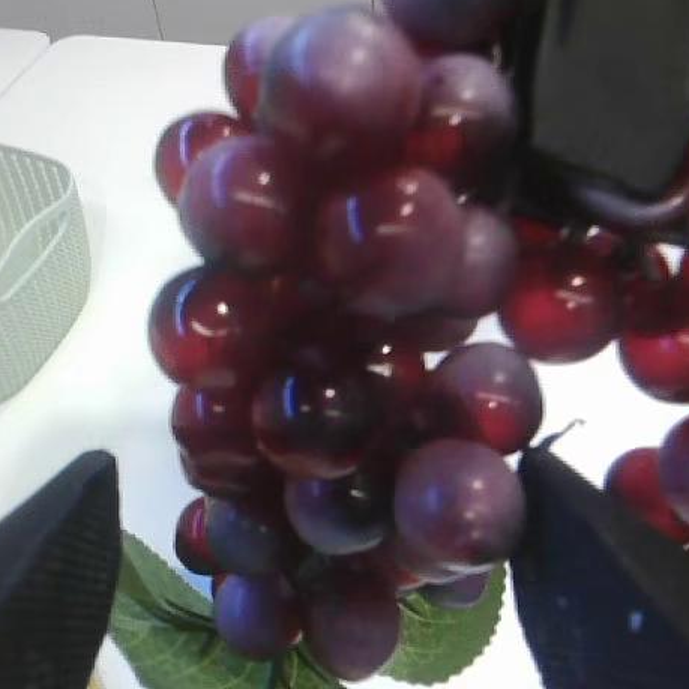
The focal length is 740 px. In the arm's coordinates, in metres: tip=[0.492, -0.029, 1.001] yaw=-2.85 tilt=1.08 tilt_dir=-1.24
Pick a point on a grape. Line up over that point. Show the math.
Grape: pixel (257, 607)
Going straight down, the gripper lands at: (313, 498)
Error right in the image ≈ -0.010 m
Error up in the image ≈ -0.013 m
Image right, in the arm's axes = (cos(yaw), sin(yaw)) = (cos(-2.85), sin(-2.85)) = (-0.958, -0.287)
Image up, in the arm's axes = (-sin(yaw), cos(yaw)) = (0.287, -0.958)
Move = error right × image right + error up × image up = -0.010 × (-0.958, -0.287) + (-0.013) × (0.287, -0.958) = (0.006, 0.015) m
Goal = tip + move = (0.492, -0.029) + (0.006, 0.015) = (0.498, -0.014) m
Length of the move = √(0.006² + 0.015²) = 0.016 m
Lined up already (within 0.02 m)? 0.016 < 0.02, so yes
